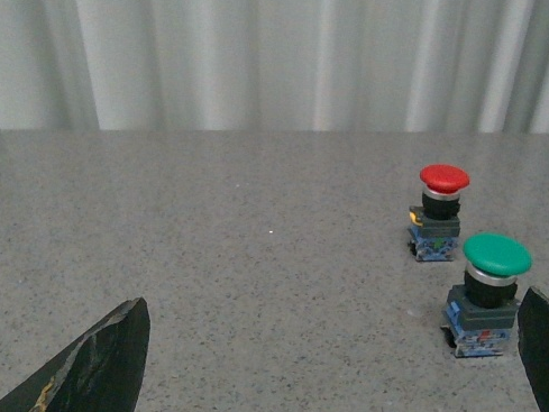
How much farther the spot at column 19, row 104 is than the spot at column 7, row 329 from the camera: 35.7 cm.
Looking through the camera, the spot at column 328, row 165 is about 55.4 cm away.
Comparing the spot at column 64, row 312 and the spot at column 219, row 69, the smaller distance from the camera belongs to the spot at column 64, row 312.
Between the spot at column 238, row 277 and the spot at column 547, row 152, the one that lies farther from the camera is the spot at column 547, row 152.
The estimated distance from the spot at column 19, row 104 to the spot at column 547, row 152 is 75.0 cm.
